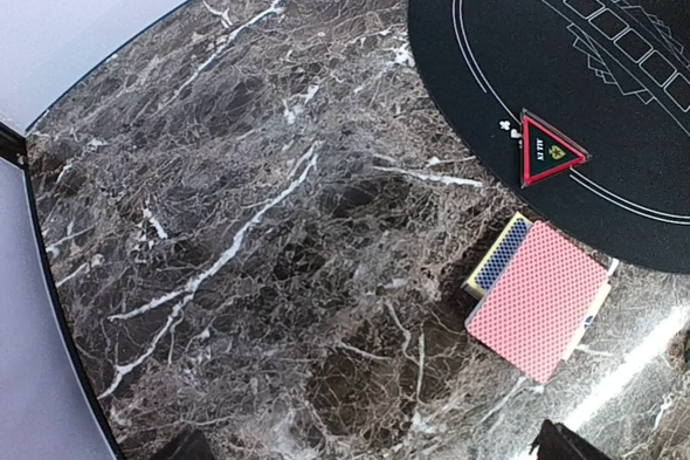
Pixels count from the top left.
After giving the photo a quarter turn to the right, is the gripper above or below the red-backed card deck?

above

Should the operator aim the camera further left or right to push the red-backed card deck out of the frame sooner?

left

